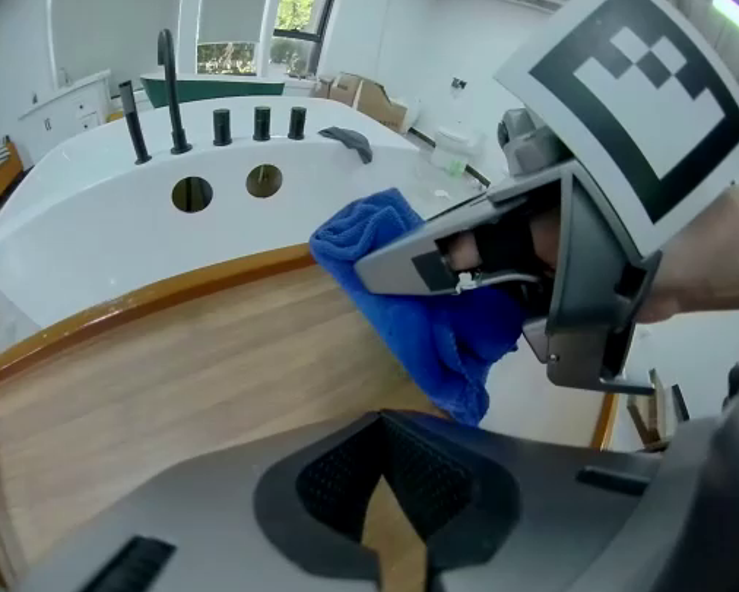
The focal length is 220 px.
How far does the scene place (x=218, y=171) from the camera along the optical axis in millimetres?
460

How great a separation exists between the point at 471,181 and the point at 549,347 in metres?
3.042

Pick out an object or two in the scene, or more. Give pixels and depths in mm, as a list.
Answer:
- cloth [456,345]: 125 mm

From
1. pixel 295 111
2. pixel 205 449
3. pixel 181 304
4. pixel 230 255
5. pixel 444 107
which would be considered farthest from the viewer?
pixel 444 107

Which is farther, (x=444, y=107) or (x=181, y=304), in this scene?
(x=444, y=107)

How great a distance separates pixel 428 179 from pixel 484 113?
59.99 inches

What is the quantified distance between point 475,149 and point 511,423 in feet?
10.576

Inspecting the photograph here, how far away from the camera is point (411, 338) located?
0.128 m

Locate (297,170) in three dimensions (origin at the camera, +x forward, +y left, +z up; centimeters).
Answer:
(58.9, 21.4, 36.9)

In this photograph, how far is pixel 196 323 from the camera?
0.380ft

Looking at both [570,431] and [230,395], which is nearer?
[230,395]

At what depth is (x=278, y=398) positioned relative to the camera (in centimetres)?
11.0

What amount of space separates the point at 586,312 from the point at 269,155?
68.1 centimetres

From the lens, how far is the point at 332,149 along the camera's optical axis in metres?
0.593

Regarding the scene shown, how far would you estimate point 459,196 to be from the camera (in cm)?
204.5

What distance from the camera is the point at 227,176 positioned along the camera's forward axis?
1.589 ft

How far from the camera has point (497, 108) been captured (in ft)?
6.891

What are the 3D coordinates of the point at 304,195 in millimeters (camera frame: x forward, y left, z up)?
(674, 212, 328)
